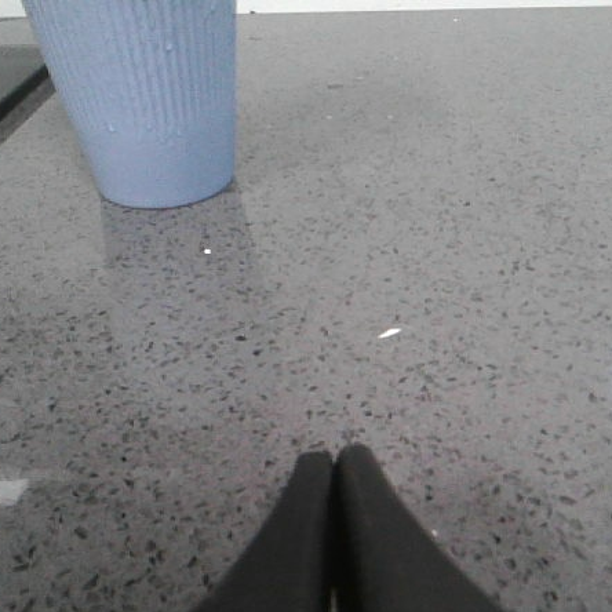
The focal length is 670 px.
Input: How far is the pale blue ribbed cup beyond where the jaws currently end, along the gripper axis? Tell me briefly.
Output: 14.2 centimetres in the pointing direction.
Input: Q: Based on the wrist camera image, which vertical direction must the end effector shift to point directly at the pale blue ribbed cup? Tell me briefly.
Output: Move the hand up.
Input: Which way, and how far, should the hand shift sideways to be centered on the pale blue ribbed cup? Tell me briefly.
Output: Close to 6.4 centimetres left.
